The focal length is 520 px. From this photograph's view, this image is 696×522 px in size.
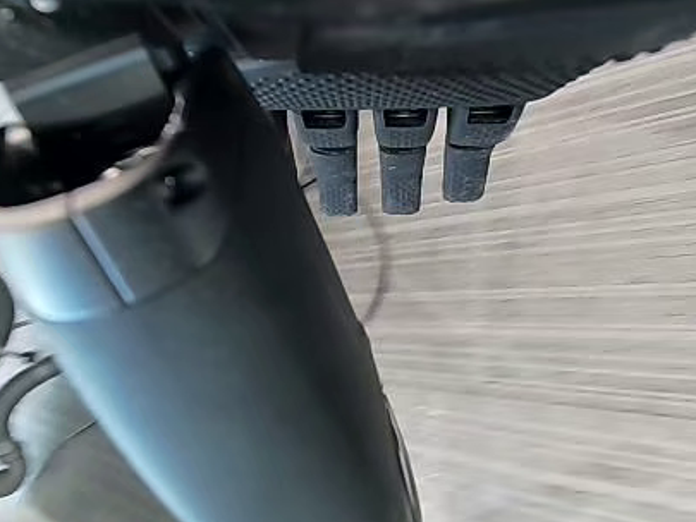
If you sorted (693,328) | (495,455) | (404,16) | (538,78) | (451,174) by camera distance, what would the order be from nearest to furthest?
1. (404,16)
2. (538,78)
3. (451,174)
4. (693,328)
5. (495,455)

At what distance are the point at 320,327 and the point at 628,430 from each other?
0.590 metres

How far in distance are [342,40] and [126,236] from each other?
30 millimetres

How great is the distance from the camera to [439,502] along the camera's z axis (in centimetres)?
67.7

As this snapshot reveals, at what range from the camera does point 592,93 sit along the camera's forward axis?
23.87 inches

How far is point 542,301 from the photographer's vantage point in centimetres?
61.6

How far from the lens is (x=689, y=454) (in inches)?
19.62

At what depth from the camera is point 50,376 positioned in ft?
3.015

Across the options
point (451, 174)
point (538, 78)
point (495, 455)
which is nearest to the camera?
point (538, 78)

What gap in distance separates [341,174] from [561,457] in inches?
21.68

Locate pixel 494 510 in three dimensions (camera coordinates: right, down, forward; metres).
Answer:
(0.176, 0.302, 0.626)

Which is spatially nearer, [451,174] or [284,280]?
[284,280]

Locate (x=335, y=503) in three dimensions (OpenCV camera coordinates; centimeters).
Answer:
(-0.1, 2.9, 6.3)

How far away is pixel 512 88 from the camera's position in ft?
0.269

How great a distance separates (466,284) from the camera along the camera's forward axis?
691mm

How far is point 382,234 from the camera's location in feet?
2.630

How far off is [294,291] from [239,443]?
0.057ft

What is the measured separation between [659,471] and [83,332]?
2.000ft

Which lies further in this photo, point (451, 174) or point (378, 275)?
point (378, 275)

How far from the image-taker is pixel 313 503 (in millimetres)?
62

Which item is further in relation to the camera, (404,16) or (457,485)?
(457,485)

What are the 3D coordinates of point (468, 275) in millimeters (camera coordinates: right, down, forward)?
(162, 20, 691)

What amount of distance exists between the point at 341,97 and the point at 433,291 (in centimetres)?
65.5
